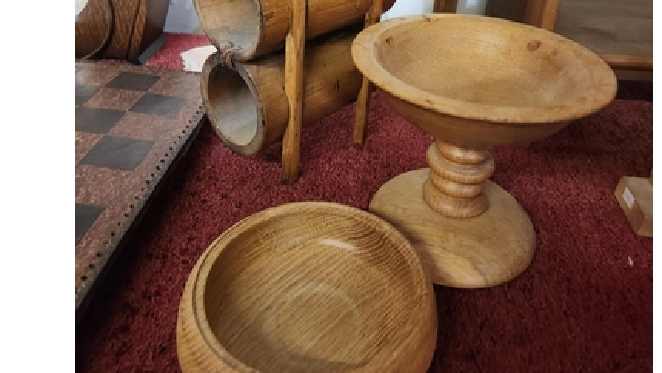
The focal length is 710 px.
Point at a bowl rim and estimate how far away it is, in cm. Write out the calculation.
Position in the image: (471, 108)
Endpoints: (354, 59), (613, 96)
Apparent size = √((613 - 354)² + (96 - 59)²) = 262 px
True size ≈ 18.9 cm
Depth = focal length × true size / apparent size = 710 × 18.9 / 262 = 51.2 cm
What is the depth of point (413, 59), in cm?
63.2
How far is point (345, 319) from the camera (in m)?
0.527
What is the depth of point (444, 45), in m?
0.653
